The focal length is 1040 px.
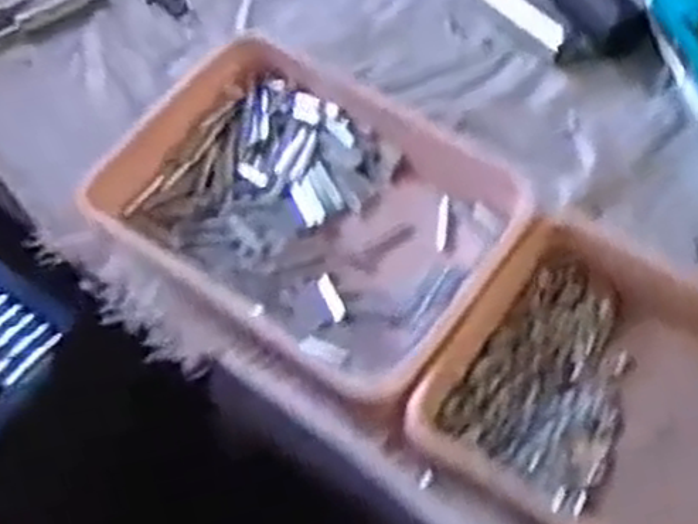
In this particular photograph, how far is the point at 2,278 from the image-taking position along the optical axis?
2.607ft

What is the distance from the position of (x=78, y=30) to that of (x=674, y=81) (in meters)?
0.347

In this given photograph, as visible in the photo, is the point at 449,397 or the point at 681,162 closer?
the point at 449,397

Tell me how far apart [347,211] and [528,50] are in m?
0.150

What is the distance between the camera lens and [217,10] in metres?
0.648

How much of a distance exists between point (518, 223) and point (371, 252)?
84 mm

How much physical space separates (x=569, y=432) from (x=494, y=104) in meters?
0.202

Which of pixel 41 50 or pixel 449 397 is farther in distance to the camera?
pixel 41 50

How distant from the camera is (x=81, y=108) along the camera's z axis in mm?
625

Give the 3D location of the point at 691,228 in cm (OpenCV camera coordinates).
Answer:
(17.9, -1.8, 53.2)

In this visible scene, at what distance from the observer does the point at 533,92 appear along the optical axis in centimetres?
59.1

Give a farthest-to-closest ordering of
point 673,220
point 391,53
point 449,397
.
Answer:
point 391,53
point 673,220
point 449,397

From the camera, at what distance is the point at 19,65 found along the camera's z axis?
2.100 feet

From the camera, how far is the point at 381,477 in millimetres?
477

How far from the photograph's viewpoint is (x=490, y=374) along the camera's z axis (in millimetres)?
490

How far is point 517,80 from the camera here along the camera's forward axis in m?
0.597

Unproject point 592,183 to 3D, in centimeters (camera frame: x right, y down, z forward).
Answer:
(13.1, -4.3, 55.3)

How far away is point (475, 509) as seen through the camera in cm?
45.2

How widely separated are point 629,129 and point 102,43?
310mm

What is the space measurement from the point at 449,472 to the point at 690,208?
203 mm

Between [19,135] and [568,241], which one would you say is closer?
[568,241]

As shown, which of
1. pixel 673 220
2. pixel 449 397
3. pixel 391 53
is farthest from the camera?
pixel 391 53

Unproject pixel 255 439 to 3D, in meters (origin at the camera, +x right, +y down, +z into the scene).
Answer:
(-0.048, 0.092, 0.549)
